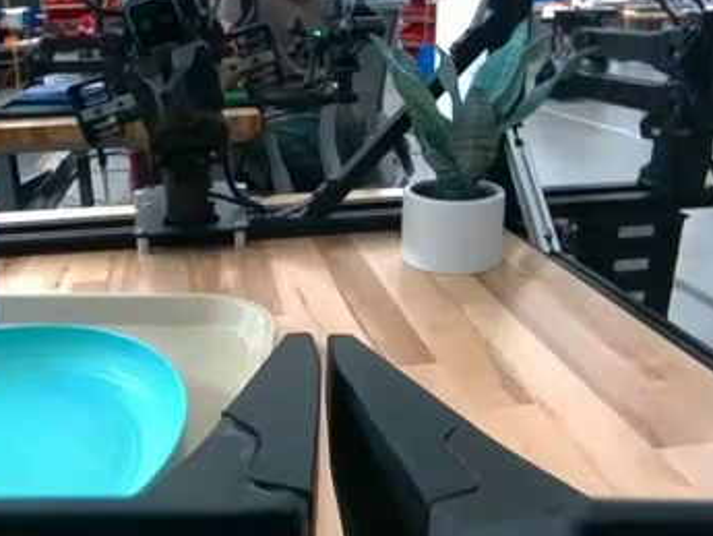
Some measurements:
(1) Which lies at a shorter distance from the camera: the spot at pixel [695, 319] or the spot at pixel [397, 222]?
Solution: The spot at pixel [397, 222] is nearer the lens.
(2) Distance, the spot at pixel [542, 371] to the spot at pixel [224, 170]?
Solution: 41.8 cm
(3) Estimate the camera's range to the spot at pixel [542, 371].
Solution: That's 50.1 cm.
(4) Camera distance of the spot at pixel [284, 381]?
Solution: Looks like 8.6 cm.
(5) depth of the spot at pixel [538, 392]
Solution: The spot at pixel [538, 392] sits about 47.4 cm away.
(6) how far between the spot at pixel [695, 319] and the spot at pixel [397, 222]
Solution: The distance is about 216.8 cm.
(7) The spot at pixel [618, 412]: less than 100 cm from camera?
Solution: Yes
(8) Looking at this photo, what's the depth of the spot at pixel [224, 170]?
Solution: 74.7 cm or so.
